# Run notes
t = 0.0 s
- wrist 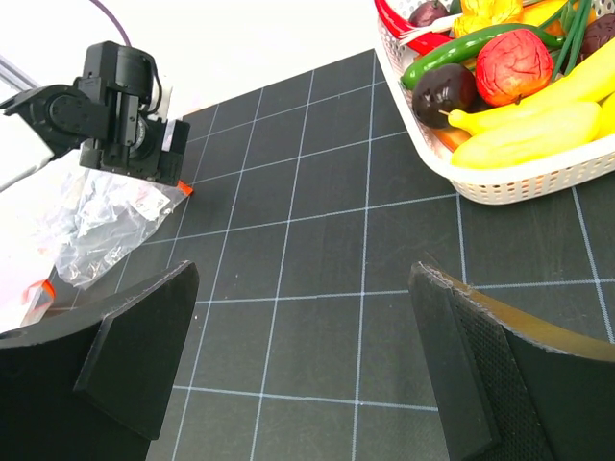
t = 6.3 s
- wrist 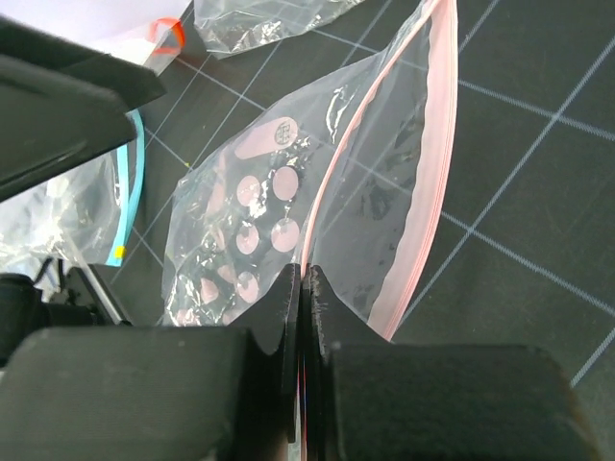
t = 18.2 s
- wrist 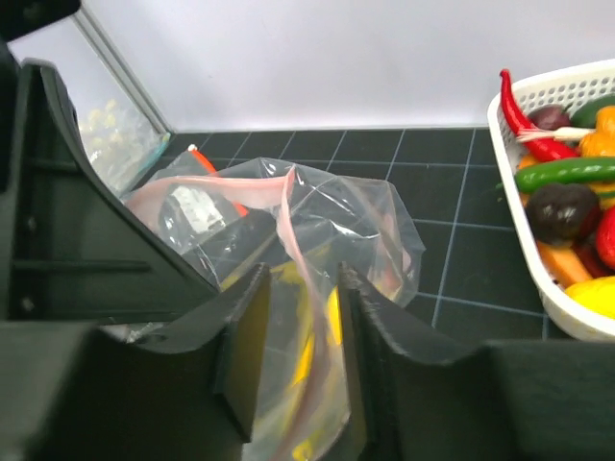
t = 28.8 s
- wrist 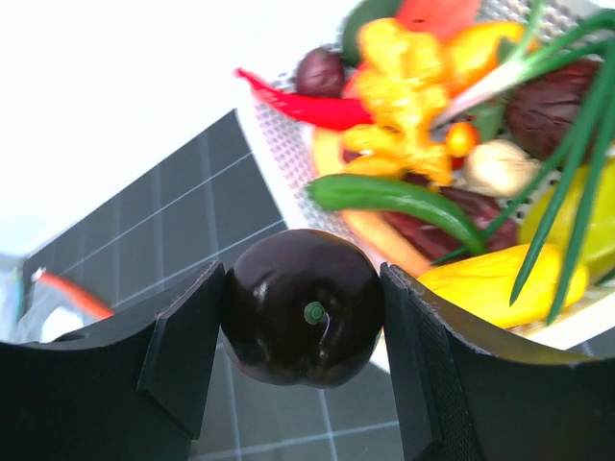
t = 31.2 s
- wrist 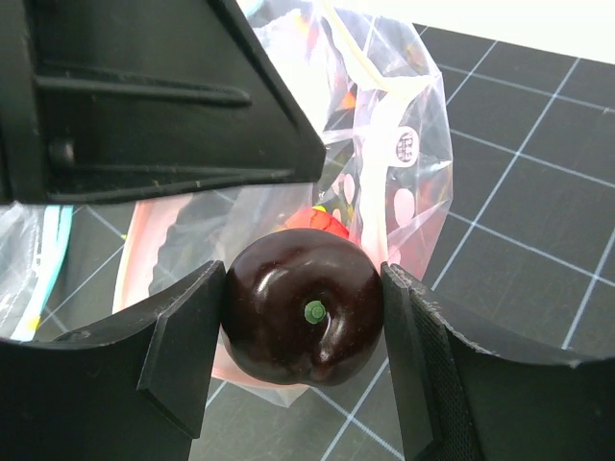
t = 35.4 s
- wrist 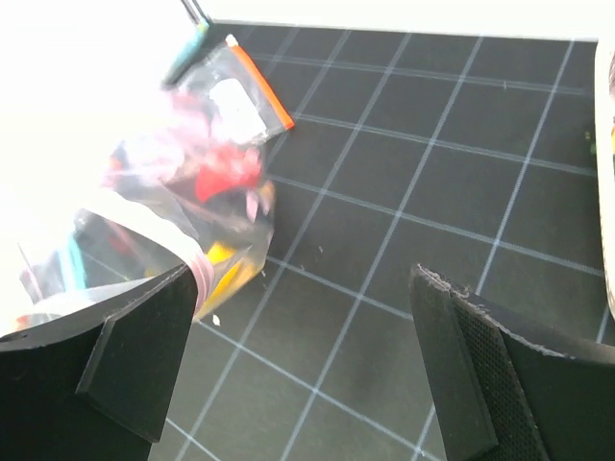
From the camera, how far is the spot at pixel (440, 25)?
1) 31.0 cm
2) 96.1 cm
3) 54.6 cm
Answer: 3)
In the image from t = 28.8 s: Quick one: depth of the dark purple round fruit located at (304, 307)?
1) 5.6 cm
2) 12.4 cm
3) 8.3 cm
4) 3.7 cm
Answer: 2)
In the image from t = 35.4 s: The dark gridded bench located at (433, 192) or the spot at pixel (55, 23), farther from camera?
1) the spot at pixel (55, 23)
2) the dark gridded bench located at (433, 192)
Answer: 1)
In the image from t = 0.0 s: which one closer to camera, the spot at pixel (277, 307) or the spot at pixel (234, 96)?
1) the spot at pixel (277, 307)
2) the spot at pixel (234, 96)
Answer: 1)
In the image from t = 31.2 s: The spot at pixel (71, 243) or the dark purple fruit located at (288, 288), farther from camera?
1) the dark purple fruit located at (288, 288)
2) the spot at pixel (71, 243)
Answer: 2)
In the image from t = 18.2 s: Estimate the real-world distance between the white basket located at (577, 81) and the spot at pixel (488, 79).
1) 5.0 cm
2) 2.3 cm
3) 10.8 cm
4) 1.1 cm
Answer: 3)
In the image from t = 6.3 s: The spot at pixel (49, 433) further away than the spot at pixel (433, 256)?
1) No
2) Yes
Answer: 1)
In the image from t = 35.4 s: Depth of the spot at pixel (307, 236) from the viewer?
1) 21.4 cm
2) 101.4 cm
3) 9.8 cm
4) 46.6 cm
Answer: 4)
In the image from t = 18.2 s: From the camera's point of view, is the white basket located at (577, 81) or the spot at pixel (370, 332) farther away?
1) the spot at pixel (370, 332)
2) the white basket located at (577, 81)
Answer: 2)
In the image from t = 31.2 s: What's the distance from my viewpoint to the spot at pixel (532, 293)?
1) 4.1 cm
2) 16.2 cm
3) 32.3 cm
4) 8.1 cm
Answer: 3)
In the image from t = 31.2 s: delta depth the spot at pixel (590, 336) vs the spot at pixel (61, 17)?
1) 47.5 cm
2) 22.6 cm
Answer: 2)
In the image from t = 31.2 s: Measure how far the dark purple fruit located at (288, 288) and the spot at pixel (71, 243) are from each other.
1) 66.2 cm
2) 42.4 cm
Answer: 2)
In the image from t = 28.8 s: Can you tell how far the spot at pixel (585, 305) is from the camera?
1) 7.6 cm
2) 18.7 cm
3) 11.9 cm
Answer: 2)
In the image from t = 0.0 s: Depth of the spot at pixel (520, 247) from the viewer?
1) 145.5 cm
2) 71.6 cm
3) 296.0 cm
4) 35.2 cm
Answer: 4)
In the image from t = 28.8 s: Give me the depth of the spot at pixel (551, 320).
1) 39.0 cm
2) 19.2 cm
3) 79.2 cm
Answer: 2)
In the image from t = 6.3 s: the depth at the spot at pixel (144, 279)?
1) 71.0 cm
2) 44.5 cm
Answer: 2)
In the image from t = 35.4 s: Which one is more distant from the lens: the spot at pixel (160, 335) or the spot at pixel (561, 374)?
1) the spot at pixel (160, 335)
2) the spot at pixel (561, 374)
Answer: 1)
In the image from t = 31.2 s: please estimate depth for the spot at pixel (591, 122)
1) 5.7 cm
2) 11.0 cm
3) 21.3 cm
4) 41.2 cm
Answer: 4)
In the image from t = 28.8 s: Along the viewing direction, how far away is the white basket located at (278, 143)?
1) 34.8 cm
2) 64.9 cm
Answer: 1)
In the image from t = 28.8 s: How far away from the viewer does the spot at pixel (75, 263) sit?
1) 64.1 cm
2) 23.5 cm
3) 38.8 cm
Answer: 1)
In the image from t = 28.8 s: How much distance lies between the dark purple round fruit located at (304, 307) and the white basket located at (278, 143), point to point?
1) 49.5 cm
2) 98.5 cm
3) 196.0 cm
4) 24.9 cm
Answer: 4)
